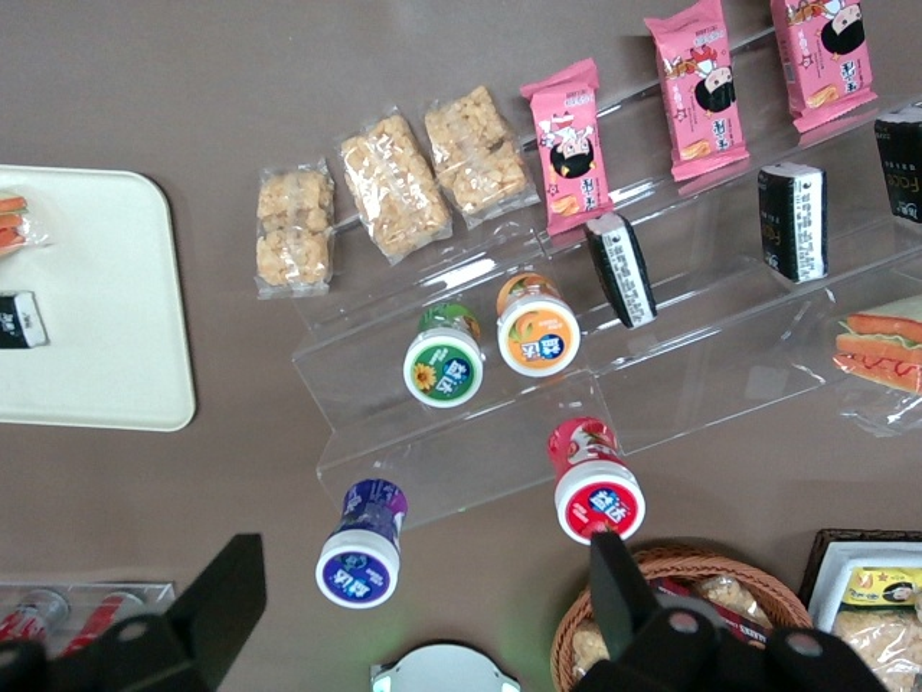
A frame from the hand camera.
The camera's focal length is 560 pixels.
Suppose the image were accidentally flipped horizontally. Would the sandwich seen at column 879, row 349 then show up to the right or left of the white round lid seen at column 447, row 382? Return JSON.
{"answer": "left"}
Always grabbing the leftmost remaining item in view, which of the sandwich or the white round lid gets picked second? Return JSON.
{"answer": "the sandwich"}
